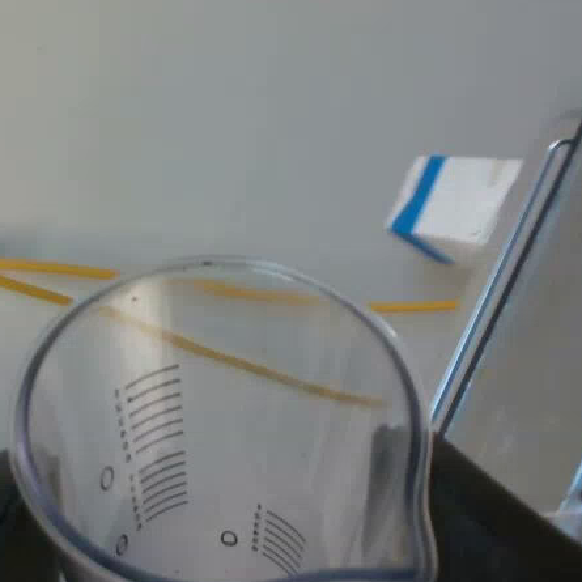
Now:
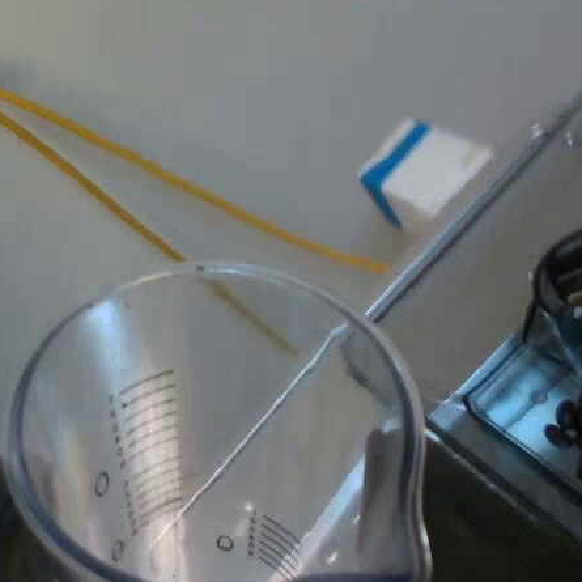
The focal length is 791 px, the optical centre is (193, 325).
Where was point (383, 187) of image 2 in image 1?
[418, 229]
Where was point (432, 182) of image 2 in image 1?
[466, 209]
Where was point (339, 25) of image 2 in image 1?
[321, 86]
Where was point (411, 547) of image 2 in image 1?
on the gripper
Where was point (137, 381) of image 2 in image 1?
moved
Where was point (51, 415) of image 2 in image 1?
moved
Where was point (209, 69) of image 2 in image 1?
[208, 172]
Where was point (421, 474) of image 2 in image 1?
on the gripper
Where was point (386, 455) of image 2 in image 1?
on the gripper
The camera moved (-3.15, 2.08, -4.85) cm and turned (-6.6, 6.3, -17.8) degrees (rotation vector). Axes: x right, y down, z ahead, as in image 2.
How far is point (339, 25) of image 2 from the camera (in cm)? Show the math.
Match in image 1: (321, 86)
Lens distortion: small
Corrected for the turn = (321, 86) rotated by (6.6, -6.3, 17.8) degrees = (320, 28)
Shift in x = 320 - 339 = -19 px
Pixels from centre = 320 - 193 = 127 px
Depth = (focal length · move right - pixels from centre · move ahead) / shift = (791 · (-3.15) - 127 · (-4.85)) / (-19) = (-2491.65 - (-615.95)) / (-19) = -1875.7 / (-19) = 98.7 cm
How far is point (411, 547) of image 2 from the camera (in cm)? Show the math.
Match in image 1: it moves with the camera, so can't triangulate
Depth by eye ≈ 10.2 cm
